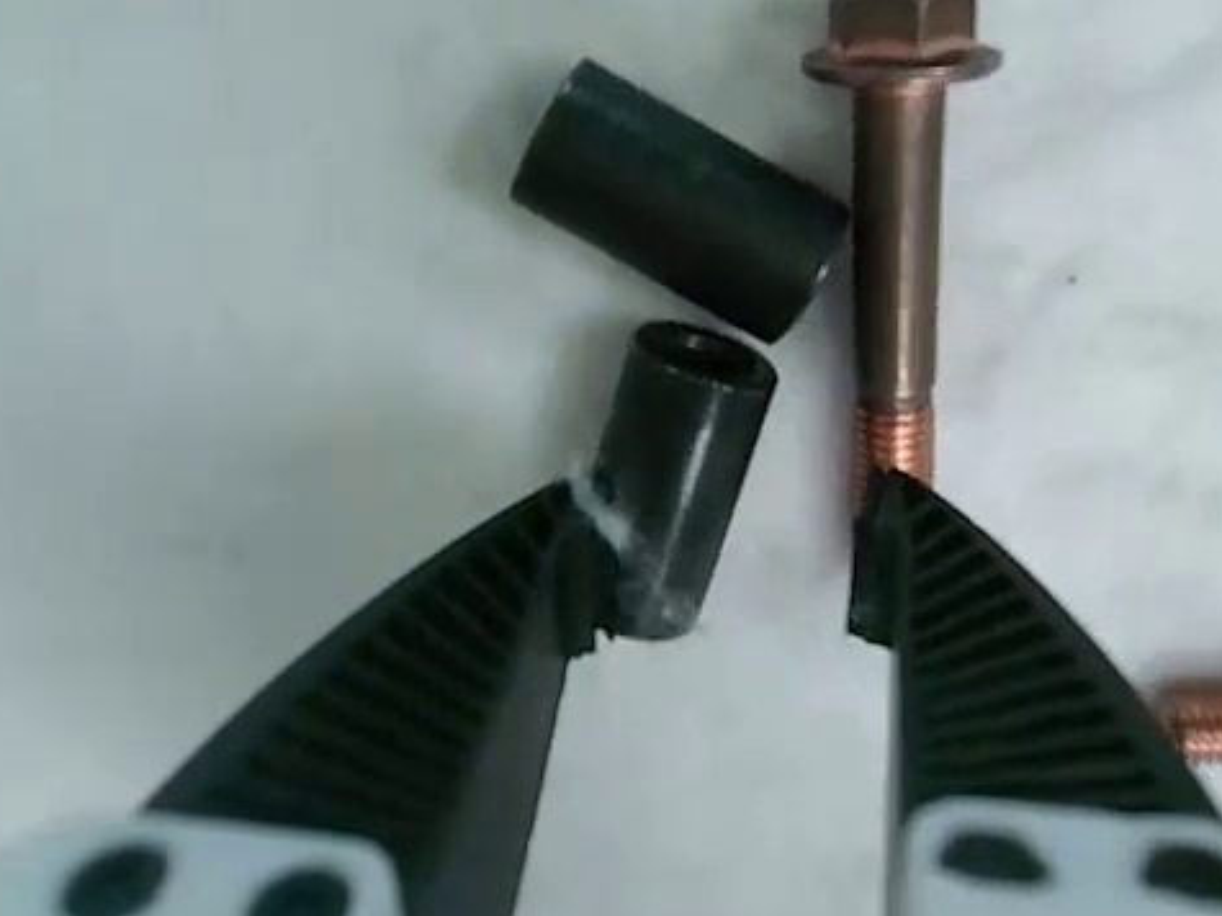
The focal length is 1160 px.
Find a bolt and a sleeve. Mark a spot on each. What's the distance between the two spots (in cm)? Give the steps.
Bolt: pixel (899, 250), depth ≈ 13.4 cm
Sleeve: pixel (680, 469), depth ≈ 13.5 cm
Gap in the image plane ≈ 3.6 cm
Depth gap = 13.5 - 13.4 = 0.1 cm
Straight-line distance = √(gap in the image plane² + depth gap²) = √(3.6² + 0.1²) = 3.6 cm
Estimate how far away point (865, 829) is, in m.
0.170
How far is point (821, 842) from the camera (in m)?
0.171
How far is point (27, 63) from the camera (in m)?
0.142
